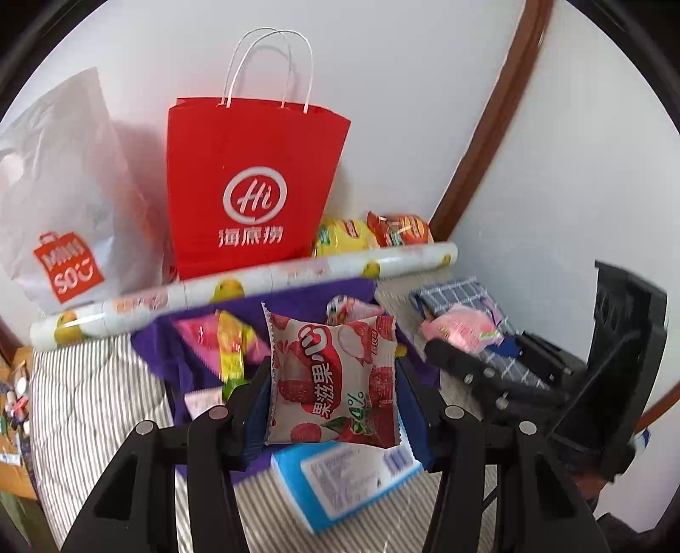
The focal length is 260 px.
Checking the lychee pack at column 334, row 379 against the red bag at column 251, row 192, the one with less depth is the lychee pack.
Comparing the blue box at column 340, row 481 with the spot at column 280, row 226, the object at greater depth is the spot at column 280, row 226.
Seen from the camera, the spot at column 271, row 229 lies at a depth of 365 mm.
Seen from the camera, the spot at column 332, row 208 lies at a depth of 549 mm.
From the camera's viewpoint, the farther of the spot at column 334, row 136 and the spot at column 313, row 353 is the spot at column 334, row 136.
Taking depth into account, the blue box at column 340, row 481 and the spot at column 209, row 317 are 229 mm apart.
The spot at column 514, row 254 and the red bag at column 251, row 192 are 659 mm apart.
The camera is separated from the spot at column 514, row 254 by 584 mm.
